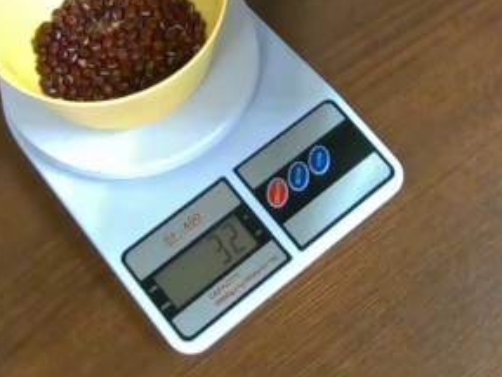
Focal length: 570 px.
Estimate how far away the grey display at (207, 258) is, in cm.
28.8
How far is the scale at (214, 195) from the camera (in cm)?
31.2
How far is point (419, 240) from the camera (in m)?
0.303
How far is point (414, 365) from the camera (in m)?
0.282
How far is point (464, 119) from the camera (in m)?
0.327
